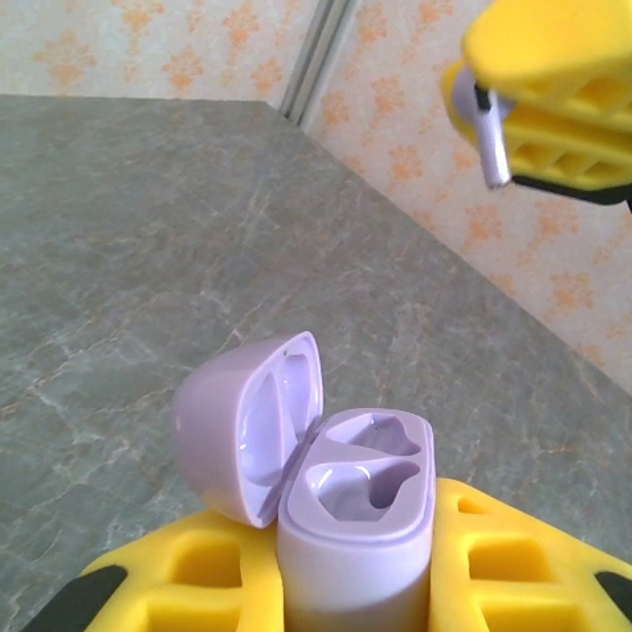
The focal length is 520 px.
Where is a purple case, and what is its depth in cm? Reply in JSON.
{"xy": [347, 482], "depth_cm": 7.6}
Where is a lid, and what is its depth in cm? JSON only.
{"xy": [249, 404], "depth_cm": 6.8}
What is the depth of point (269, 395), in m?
0.078
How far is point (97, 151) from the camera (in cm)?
48.5
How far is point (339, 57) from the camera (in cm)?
74.3
